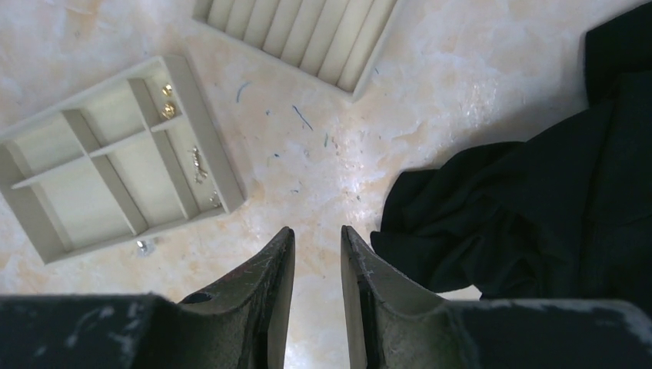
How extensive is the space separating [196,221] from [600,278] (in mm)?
297

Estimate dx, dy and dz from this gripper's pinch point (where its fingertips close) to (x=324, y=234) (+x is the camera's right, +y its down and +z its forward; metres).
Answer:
(0.002, 0.022, 0.143)

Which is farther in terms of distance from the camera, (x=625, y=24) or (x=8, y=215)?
(x=8, y=215)

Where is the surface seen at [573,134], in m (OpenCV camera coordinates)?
(0.139, -0.029, 0.185)

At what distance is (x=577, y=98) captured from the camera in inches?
8.76

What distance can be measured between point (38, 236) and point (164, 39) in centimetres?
24.3

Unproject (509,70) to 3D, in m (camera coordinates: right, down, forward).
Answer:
(0.126, -0.080, 0.226)

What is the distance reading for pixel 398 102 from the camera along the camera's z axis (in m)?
0.247

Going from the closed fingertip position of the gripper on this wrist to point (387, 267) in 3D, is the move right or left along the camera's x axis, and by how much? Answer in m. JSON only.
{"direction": "right", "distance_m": 0.022}

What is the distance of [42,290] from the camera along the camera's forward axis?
38.9cm

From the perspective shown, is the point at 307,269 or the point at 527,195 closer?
the point at 527,195

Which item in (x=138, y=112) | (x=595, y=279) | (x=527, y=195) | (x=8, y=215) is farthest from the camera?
(x=8, y=215)

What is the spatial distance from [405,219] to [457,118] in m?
0.084

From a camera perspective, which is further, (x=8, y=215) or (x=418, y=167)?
(x=8, y=215)

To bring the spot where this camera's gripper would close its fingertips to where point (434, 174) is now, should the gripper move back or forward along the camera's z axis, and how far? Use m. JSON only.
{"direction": "forward", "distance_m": 0.092}

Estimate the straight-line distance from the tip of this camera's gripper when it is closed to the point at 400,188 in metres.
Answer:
0.127

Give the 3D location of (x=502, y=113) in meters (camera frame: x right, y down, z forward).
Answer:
(0.125, -0.052, 0.235)

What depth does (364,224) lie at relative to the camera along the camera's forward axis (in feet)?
0.924

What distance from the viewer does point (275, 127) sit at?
0.272 m

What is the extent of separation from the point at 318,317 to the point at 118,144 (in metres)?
0.239

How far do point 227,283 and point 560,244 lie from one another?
0.188 metres

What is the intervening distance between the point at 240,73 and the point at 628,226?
279mm

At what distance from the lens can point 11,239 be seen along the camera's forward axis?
0.374 meters

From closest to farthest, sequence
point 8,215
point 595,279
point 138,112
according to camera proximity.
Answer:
point 595,279
point 138,112
point 8,215

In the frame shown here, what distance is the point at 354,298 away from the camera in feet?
0.301

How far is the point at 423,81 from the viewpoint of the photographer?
239 mm

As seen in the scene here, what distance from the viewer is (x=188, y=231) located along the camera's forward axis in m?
0.321
